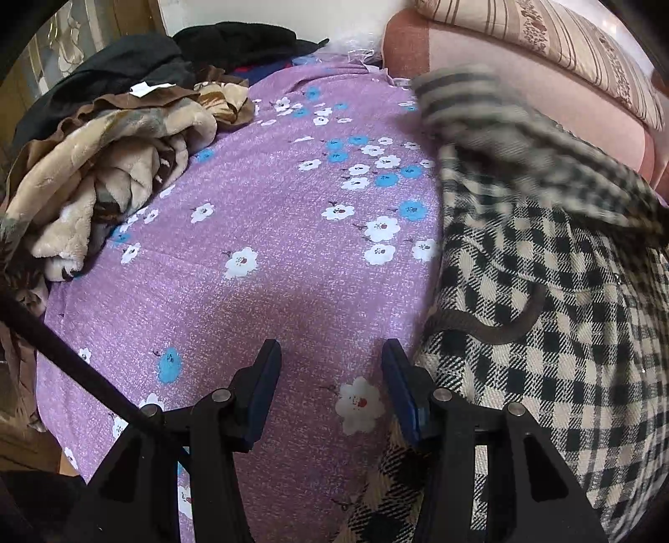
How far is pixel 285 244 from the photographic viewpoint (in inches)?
6.60

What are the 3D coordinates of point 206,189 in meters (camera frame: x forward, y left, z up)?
(0.218, 0.123, 0.087)

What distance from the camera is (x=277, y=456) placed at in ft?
0.312

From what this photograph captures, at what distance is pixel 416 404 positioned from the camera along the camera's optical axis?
71 mm

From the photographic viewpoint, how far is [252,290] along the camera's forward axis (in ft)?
0.485

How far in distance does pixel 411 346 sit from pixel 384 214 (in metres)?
0.099

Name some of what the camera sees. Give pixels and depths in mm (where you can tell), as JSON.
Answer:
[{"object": "striped pillow", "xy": [586, 54]}, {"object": "black-and-beige checked coat", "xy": [551, 317], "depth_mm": 114}, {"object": "pink padded headboard", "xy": [543, 83]}, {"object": "purple flowered bedspread", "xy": [267, 259], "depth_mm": 161}]

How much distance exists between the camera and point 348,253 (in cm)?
16.0

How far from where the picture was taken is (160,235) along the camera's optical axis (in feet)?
0.617

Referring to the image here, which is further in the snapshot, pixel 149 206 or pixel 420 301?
pixel 149 206

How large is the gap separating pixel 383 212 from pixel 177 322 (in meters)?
0.159

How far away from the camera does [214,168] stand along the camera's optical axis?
0.239 meters

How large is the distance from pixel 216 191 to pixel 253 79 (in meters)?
0.353

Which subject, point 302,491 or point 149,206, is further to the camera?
point 149,206

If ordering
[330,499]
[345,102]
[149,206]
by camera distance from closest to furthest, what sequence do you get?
[330,499]
[149,206]
[345,102]

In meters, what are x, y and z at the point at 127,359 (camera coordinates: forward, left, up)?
(0.124, 0.136, -0.053)

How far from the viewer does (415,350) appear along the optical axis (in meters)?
0.121

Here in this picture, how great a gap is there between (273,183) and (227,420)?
0.632ft
